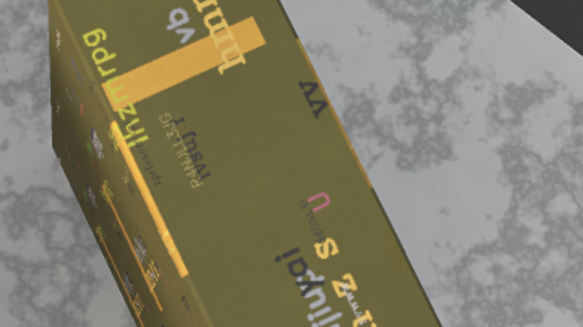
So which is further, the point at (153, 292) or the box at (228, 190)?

point at (153, 292)

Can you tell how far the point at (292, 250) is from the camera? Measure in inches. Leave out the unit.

12.4

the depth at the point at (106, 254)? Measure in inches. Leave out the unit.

18.2

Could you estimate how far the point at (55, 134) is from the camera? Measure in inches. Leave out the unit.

17.6

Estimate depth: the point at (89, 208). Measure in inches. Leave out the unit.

17.6

